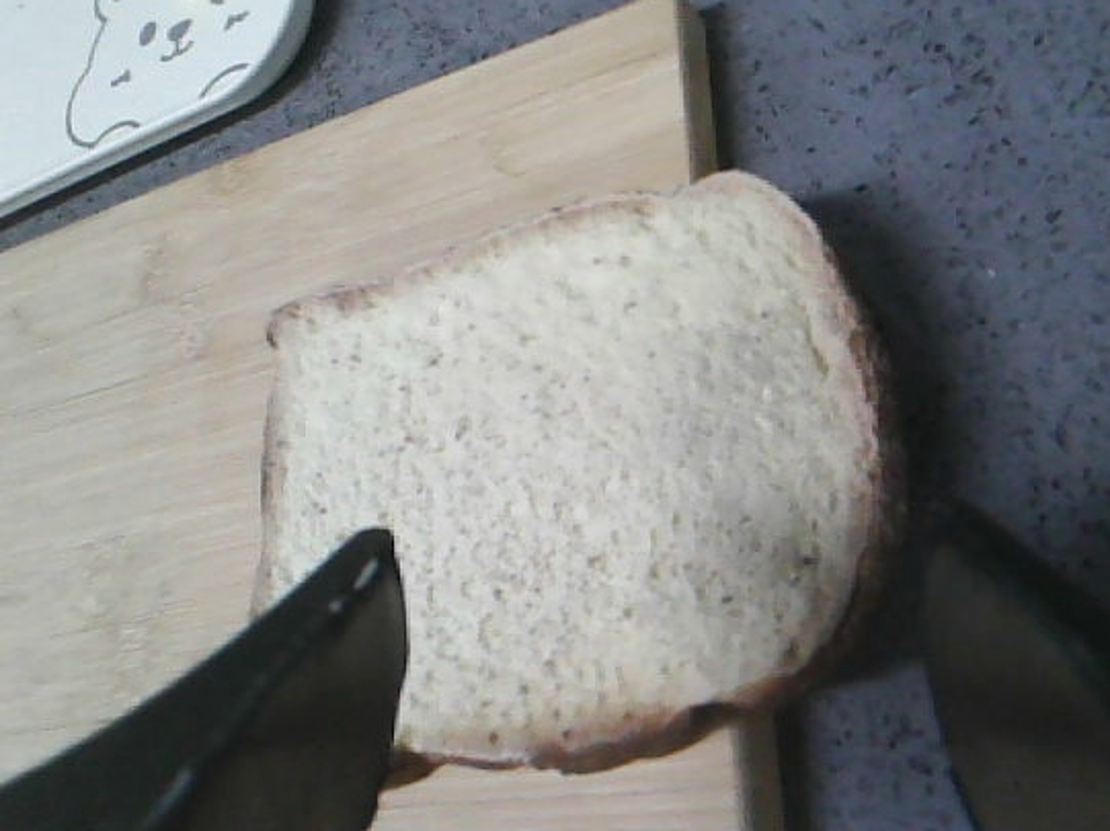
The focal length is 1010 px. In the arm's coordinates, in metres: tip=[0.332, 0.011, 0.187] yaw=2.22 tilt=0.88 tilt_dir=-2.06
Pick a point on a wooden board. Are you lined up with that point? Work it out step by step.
Wooden board: at (134, 308)
Going straight down, the gripper lands at: (825, 635)
Offset right in the image ≈ -0.207 m
Offset up in the image ≈ 0.107 m
Image right, in the arm's axes = (cos(yaw), sin(yaw)) = (cos(2.22), sin(2.22)) = (-0.605, 0.797)
Image up, in the arm's axes = (-sin(yaw), cos(yaw)) = (-0.797, -0.605)
Move = offset right · image right + offset up · image up = -0.207 · (-0.605, 0.797) + 0.107 · (-0.797, -0.605) = (0.040, -0.230) m
Target = tip + move = (0.332, 0.011) + (0.040, -0.230) = (0.372, -0.219) m
Length of the move = √(0.040² + (-0.230)²) = 0.233 m
Lined up (within 0.02 m)? 0.233 ≥ 0.02, so no
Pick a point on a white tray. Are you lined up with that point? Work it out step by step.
White tray: at (115, 62)
Going straight down, the gripper lands at: (825, 635)
Offset right in the image ≈ -0.266 m
Offset up in the image ≈ 0.225 m
Image right, in the arm's axes = (cos(yaw), sin(yaw)) = (cos(2.22), sin(2.22)) = (-0.605, 0.797)
Image up, in the arm's axes = (-sin(yaw), cos(yaw)) = (-0.797, -0.605)
Move = offset right · image right + offset up · image up = -0.266 · (-0.605, 0.797) + 0.225 · (-0.797, -0.605) = (-0.018, -0.348) m
Target = tip + move = (0.332, 0.011) + (-0.018, -0.348) = (0.314, -0.337) m
Length of the move = √((-0.018)² + (-0.348)²) = 0.348 m
Lined up (within 0.02 m)? 0.348 ≥ 0.02, so no
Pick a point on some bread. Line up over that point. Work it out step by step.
Bread: at (608, 419)
Going straight down, the gripper lands at: (825, 635)
Offset right in the image ≈ -0.039 m
Offset up in the image ≈ 0.041 m
Image right, in the arm's axes = (cos(yaw), sin(yaw)) = (cos(2.22), sin(2.22)) = (-0.605, 0.797)
Image up, in the arm's axes = (-sin(yaw), cos(yaw)) = (-0.797, -0.605)
Move = offset right · image right + offset up · image up = -0.039 · (-0.605, 0.797) + 0.041 · (-0.797, -0.605) = (-0.009, -0.056) m
Target = tip + move = (0.332, 0.011) + (-0.009, -0.056) = (0.323, -0.045) m
Length of the move = √((-0.009)² + (-0.056)²) = 0.057 m
Lined up already (within 0.02 m)? 0.057 ≥ 0.02, so no
